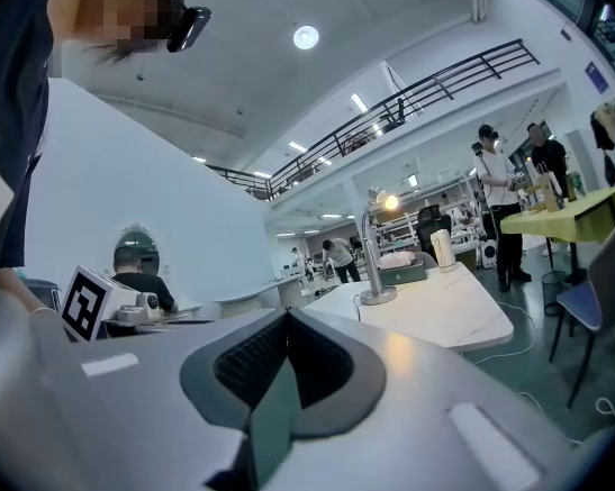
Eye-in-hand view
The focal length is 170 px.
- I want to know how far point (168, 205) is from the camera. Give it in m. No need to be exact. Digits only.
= 1.5
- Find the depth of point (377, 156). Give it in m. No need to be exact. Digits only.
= 2.9
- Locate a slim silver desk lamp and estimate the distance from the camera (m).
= (373, 270), 0.7 m
